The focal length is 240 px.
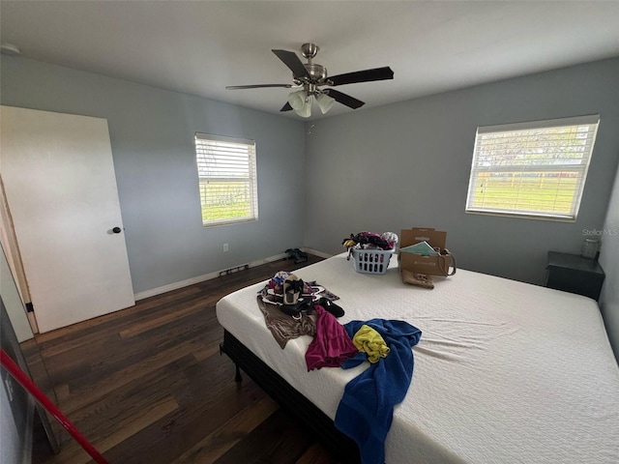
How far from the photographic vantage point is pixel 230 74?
7.61 feet

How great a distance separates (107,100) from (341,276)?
2.87m

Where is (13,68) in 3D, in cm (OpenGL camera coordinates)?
(-240, 133, -195)

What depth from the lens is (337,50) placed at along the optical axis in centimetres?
189

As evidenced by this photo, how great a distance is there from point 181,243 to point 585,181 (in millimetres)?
4313

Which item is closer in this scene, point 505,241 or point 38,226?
point 38,226

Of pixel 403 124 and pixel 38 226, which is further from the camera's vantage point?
pixel 403 124

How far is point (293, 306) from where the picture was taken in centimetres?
147

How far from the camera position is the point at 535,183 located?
243cm

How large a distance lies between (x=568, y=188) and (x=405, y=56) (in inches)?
77.7

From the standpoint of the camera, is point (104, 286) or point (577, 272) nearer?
point (577, 272)

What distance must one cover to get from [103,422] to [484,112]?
13.4 feet

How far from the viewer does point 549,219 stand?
7.73ft

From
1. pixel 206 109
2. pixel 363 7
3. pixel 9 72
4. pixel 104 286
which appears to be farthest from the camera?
pixel 206 109

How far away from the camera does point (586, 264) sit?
206 centimetres

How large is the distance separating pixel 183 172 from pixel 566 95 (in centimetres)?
400

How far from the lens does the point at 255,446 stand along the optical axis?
1.32m

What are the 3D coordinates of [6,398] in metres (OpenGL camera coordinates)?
(-1.44, -0.79, -1.14)

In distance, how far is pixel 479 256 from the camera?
2793mm

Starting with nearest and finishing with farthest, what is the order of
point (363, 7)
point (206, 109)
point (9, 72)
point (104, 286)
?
point (363, 7)
point (9, 72)
point (104, 286)
point (206, 109)

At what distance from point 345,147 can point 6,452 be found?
4017mm

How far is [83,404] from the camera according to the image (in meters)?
1.56

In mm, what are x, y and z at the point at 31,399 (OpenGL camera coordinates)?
(-1761, -1063, -1526)
